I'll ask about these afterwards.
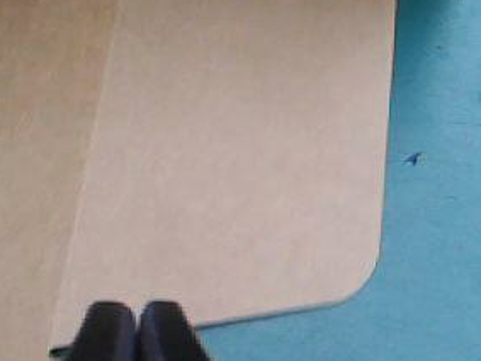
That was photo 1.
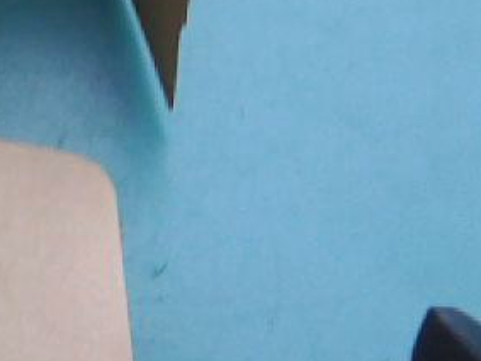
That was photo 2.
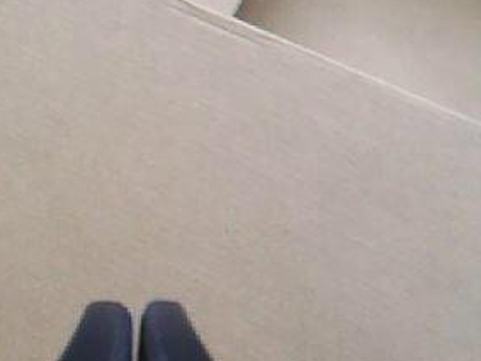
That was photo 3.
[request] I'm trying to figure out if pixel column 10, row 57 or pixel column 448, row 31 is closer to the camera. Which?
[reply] Pixel column 10, row 57
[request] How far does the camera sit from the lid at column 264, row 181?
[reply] Around 351 millimetres
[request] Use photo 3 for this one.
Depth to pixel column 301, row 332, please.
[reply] Around 338 millimetres
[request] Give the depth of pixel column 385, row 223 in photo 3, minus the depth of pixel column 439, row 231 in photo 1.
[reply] 77 millimetres
